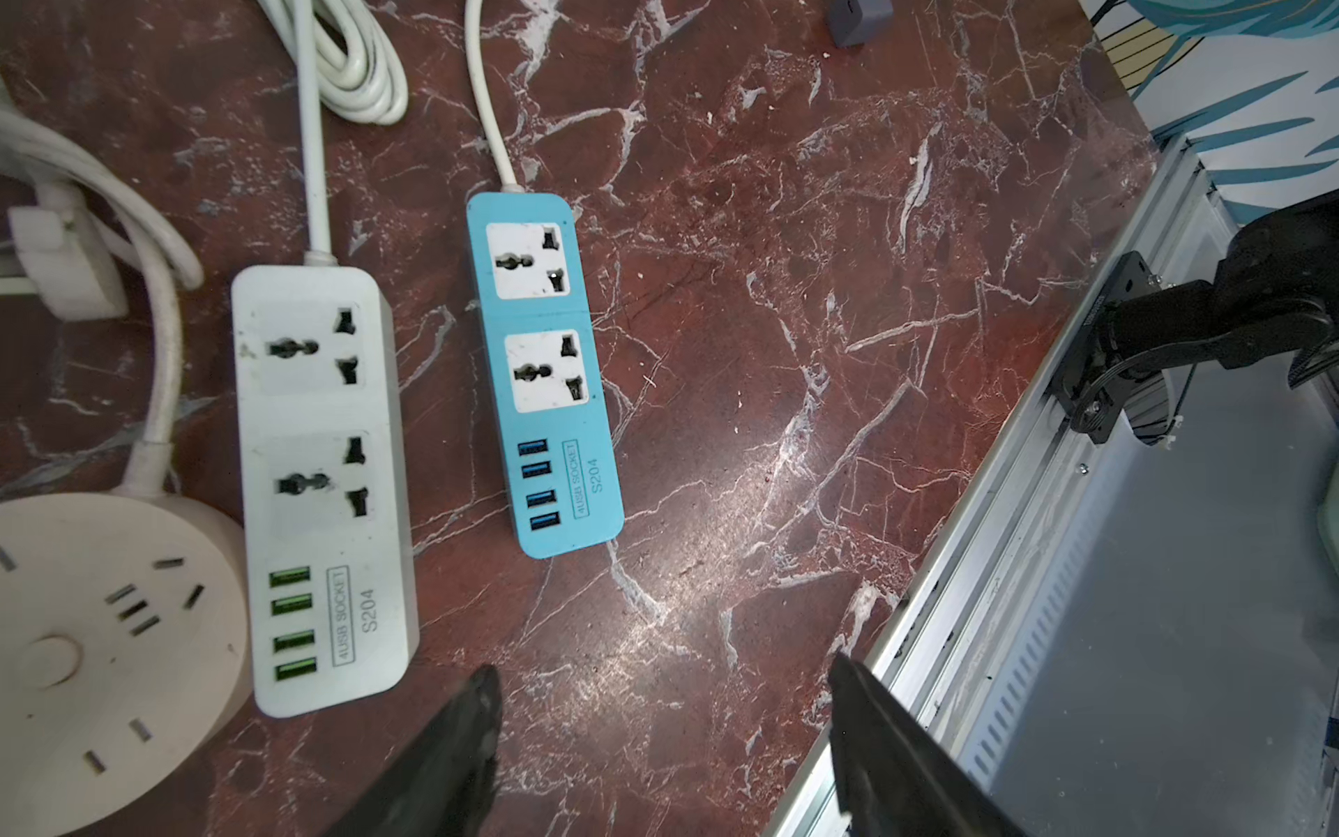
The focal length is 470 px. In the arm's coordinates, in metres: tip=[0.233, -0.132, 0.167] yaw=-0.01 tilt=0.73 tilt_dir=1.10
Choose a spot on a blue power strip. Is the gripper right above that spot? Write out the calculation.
Blue power strip: at (565, 492)
Spot straight below the gripper: (554, 574)
Error right in the image ≈ -0.001 m
Error up in the image ≈ 0.038 m
Image right, in the arm's axes = (cos(yaw), sin(yaw)) = (cos(-0.01), sin(-0.01)) = (1.000, -0.010)
Image up, in the arm's axes = (-sin(yaw), cos(yaw)) = (0.010, 1.000)
Move = error right × image right + error up × image up = -0.001 × (1.000, -0.010) + 0.038 × (0.010, 1.000) = (-0.001, 0.038) m
Target = tip + move = (0.233, -0.132) + (-0.001, 0.038) = (0.232, -0.094) m
Distance to move = √((-0.001)² + 0.038²) = 0.038 m
Lined up (within 0.02 m)? 0.038 ≥ 0.02, so no
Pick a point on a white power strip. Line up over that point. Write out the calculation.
White power strip: at (314, 338)
Spot straight below the gripper: (554, 574)
Error right in the image ≈ -0.103 m
Error up in the image ≈ 0.094 m
Image right, in the arm's axes = (cos(yaw), sin(yaw)) = (cos(-0.01), sin(-0.01)) = (1.000, -0.010)
Image up, in the arm's axes = (-sin(yaw), cos(yaw)) = (0.010, 1.000)
Move = error right × image right + error up × image up = -0.103 × (1.000, -0.010) + 0.094 × (0.010, 1.000) = (-0.102, 0.095) m
Target = tip + move = (0.233, -0.132) + (-0.102, 0.095) = (0.131, -0.037) m
Distance to move = √((-0.102)² + 0.095²) = 0.139 m
Lined up before the move (within 0.02 m)? 0.139 ≥ 0.02, so no
